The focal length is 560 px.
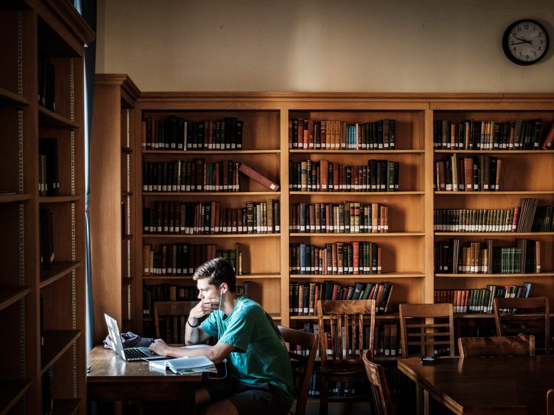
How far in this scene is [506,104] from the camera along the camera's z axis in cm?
451

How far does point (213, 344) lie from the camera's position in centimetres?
431

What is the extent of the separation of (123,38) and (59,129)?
7.05 ft

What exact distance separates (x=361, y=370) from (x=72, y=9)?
3019 millimetres

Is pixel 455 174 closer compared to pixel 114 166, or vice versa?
pixel 114 166

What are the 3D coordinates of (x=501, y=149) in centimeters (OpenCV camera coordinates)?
(182, -47, 459)

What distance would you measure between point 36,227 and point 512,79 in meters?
4.21

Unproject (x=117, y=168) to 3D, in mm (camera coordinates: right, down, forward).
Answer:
(-1058, -258, 3718)

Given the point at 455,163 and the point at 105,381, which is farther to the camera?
the point at 455,163

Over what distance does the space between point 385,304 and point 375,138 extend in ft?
4.42

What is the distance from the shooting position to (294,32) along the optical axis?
4.71m

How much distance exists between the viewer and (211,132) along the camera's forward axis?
443 cm

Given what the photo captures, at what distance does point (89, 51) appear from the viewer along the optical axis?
148 inches

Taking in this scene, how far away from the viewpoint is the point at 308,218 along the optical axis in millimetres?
4526

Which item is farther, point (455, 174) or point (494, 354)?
point (455, 174)

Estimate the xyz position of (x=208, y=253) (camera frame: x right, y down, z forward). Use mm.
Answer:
(-546, 371, 4511)

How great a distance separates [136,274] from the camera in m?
4.36

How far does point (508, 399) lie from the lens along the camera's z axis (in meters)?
2.56

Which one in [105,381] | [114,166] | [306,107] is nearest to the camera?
[105,381]

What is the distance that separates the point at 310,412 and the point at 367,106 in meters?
2.45

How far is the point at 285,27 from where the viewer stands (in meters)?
4.70

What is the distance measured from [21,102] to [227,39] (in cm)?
293

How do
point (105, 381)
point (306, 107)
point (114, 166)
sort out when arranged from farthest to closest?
point (306, 107)
point (114, 166)
point (105, 381)
